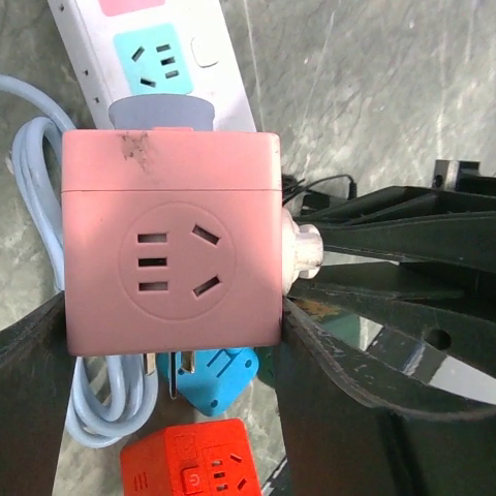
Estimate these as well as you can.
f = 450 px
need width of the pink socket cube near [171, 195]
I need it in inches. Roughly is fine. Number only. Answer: 2
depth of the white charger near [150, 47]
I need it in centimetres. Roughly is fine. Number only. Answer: 22
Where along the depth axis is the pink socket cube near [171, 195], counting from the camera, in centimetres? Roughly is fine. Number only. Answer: 12
